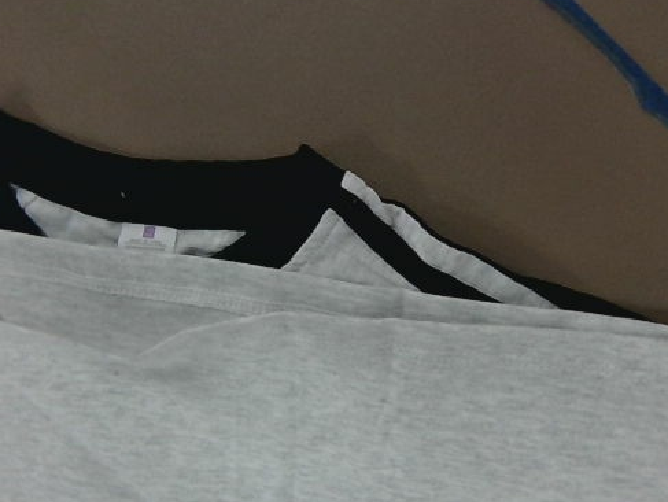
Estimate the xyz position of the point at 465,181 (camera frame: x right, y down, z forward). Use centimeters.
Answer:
(5.1, -2.7, 24.3)

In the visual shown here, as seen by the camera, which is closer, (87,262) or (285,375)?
(285,375)

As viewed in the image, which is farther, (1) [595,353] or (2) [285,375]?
(2) [285,375]

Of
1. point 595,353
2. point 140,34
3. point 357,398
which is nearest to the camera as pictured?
point 595,353

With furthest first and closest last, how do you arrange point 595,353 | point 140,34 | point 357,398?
point 140,34
point 357,398
point 595,353

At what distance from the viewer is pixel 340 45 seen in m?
0.249

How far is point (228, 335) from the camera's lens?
0.845ft

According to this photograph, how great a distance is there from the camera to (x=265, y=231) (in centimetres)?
26.0

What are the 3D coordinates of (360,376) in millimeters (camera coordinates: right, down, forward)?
(10, 48, 242)

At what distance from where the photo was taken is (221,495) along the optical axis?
26.1 cm

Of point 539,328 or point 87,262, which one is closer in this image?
point 539,328

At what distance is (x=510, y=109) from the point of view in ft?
0.771

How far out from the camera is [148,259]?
0.878ft

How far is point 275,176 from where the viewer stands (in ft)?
0.851

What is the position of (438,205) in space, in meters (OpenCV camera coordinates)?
(0.041, -0.018, 0.246)

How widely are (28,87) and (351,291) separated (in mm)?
171

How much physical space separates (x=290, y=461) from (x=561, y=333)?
0.116 meters

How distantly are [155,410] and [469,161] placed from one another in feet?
0.535

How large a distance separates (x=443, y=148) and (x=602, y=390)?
107mm

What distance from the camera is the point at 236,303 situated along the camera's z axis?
0.853 feet

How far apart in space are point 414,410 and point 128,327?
12.6 centimetres

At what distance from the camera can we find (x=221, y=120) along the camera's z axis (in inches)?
10.47

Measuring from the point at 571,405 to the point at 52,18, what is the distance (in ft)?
0.868
